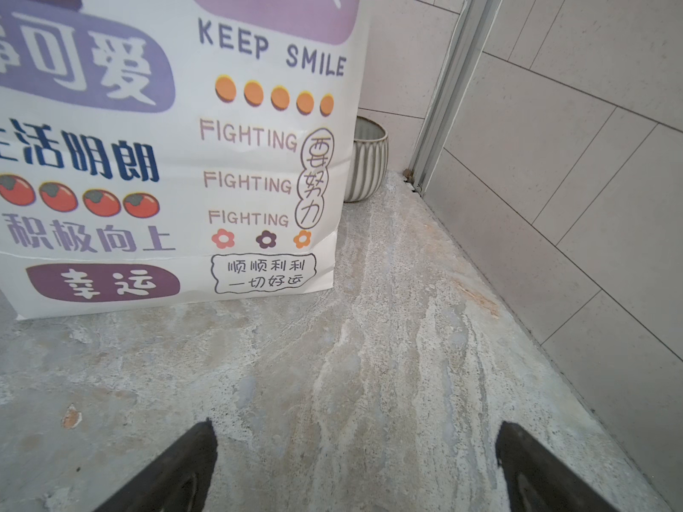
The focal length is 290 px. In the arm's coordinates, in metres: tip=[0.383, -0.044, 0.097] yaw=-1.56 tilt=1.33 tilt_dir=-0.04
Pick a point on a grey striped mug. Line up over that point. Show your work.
Grey striped mug: at (369, 163)
Spot straight below the gripper: below the picture
Offset right in the picture: about 0.025 m
Offset up in the picture: about 0.285 m
Picture right, in the arm's axes = (cos(yaw), sin(yaw)) = (cos(-1.56), sin(-1.56)) = (0.011, -1.000)
Picture up, in the arm's axes = (-sin(yaw), cos(yaw)) = (1.000, 0.011)
Move = offset right * picture right + offset up * picture up = 0.025 * (0.011, -1.000) + 0.285 * (1.000, 0.011) = (0.285, -0.022) m
Goal = tip + move = (0.383, -0.044) + (0.285, -0.022) = (0.668, -0.066) m
Distance to move = sqrt(0.285^2 + (-0.022)^2) = 0.286 m
Lined up before the move (within 0.02 m)? 0.286 >= 0.02, so no
